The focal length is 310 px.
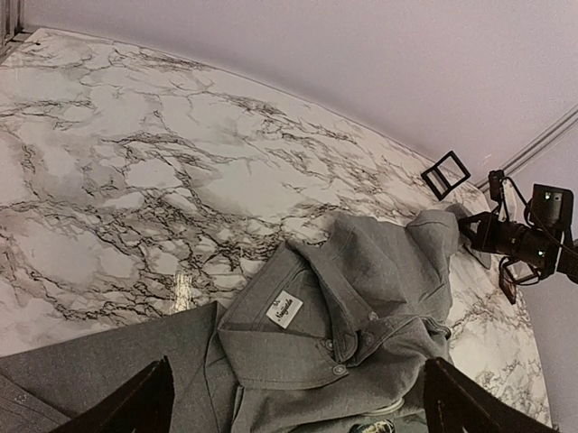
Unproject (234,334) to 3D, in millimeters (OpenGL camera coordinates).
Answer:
(-46, -85, -219)

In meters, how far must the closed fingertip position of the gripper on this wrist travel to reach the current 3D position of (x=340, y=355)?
0.186

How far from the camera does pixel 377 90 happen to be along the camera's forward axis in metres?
0.534

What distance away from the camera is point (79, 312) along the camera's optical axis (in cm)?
18.9

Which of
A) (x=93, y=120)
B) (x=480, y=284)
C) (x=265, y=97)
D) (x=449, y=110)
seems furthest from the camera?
(x=449, y=110)

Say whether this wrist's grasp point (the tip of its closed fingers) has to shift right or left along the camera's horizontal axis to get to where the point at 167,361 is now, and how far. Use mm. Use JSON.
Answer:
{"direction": "left", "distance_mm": 99}

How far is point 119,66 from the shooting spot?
0.336 meters

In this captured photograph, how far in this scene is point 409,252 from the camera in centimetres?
40.4

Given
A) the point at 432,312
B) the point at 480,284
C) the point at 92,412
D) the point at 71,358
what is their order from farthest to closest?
the point at 480,284 > the point at 432,312 > the point at 71,358 > the point at 92,412

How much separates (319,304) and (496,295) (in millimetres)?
467

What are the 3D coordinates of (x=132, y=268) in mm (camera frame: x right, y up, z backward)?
(-138, -39, -231)

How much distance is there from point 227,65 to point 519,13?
55.8cm

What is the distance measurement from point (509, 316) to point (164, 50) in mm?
836

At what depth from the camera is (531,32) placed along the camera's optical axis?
39.8cm

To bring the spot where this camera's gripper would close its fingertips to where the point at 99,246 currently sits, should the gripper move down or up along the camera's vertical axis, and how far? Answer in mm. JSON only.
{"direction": "up", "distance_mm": 32}

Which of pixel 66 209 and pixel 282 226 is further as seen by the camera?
pixel 282 226

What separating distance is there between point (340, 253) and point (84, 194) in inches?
11.04

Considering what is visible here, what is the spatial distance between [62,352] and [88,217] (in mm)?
119

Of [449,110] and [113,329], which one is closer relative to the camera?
[113,329]

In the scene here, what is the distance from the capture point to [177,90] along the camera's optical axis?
366 millimetres

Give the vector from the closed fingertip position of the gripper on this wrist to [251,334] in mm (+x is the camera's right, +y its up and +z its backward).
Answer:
(-35, -33, -130)

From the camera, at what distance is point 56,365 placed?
157 millimetres

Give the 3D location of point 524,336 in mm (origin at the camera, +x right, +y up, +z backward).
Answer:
(527, -261, -530)

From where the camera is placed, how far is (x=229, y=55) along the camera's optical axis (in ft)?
1.466

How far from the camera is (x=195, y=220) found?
0.940 feet

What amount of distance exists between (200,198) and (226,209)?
3.0 cm

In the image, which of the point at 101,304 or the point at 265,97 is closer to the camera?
the point at 101,304
